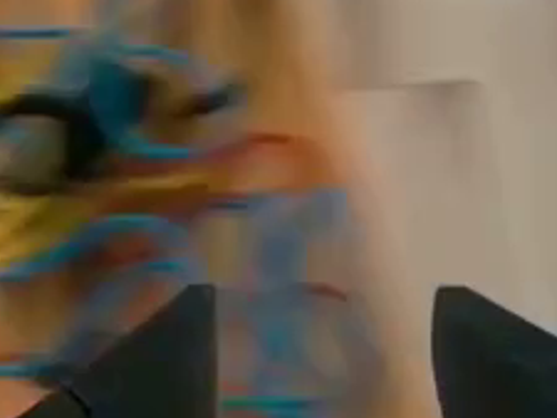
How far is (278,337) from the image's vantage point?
0.763 feet

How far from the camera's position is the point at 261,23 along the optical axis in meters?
0.278

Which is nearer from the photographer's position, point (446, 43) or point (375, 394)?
point (375, 394)

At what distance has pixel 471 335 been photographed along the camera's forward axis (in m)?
0.091

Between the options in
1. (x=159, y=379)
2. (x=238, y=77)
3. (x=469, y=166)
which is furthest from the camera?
(x=238, y=77)

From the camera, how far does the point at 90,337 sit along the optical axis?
0.785 ft

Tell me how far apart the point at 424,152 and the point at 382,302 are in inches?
1.97

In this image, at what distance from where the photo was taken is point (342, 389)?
0.735ft

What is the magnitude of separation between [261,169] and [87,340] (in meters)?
0.075

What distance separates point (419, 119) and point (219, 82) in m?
0.066

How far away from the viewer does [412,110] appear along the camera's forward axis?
256mm

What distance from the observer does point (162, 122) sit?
9.96 inches

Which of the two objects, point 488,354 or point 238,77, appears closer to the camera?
point 488,354

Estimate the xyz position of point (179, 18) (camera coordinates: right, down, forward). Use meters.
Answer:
(-0.035, -0.068, 0.282)

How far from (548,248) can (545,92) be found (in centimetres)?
5.2

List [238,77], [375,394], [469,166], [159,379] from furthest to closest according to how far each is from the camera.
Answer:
[238,77] → [469,166] → [375,394] → [159,379]

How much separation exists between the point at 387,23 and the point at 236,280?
10.2cm

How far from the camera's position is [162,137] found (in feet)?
0.823

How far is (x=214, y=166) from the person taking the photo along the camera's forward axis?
0.256 m

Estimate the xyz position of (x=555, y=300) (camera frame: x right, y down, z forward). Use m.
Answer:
(0.077, 0.025, 0.225)

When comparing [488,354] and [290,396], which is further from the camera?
[290,396]

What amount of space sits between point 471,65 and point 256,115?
71mm

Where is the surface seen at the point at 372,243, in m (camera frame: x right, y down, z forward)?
(0.028, 0.010, 0.241)
